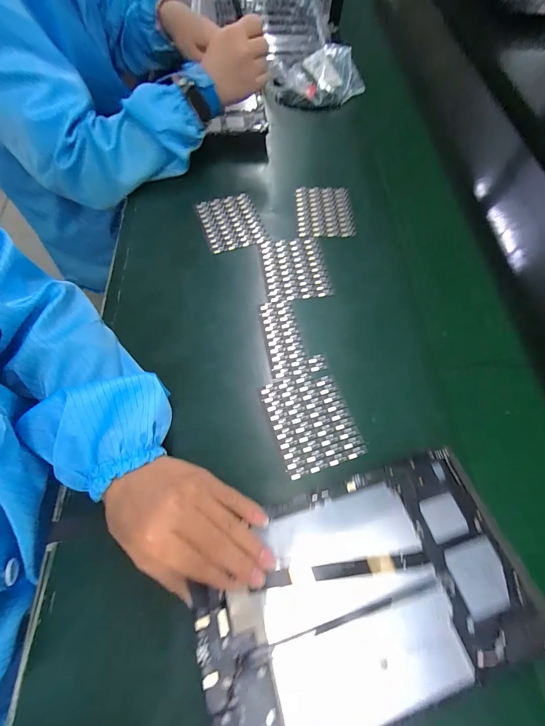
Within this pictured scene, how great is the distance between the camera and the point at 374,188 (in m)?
0.516

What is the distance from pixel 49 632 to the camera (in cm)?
25.3

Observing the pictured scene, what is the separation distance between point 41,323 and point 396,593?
36.2 centimetres

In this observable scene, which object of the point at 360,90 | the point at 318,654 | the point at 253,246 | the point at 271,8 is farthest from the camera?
the point at 271,8

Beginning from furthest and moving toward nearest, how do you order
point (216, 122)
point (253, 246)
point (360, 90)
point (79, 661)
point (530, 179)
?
point (530, 179)
point (360, 90)
point (216, 122)
point (253, 246)
point (79, 661)

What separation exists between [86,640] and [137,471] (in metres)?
0.144

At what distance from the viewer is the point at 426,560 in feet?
0.832

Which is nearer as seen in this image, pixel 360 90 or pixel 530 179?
pixel 360 90

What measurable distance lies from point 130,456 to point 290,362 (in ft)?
0.605

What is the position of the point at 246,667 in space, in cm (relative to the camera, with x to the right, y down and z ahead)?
(-1.8, 20.7, 21.7)

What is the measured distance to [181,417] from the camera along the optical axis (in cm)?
32.8

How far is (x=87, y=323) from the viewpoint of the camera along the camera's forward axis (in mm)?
308

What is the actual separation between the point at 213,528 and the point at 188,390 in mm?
148

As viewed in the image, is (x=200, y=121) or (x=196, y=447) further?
(x=200, y=121)

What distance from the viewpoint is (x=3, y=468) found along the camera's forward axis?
0.746ft

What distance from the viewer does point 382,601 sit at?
239 millimetres

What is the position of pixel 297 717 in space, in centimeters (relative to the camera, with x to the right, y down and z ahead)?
(1.6, 22.9, 20.7)

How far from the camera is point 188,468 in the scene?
10.27 inches

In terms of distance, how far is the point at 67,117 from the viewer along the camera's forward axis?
16.42 inches

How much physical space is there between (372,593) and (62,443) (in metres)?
0.265

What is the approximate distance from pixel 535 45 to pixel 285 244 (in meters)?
1.108

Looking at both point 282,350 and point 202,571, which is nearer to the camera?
point 202,571

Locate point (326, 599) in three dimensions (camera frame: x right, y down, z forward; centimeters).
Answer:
(4.0, 17.7, 23.9)
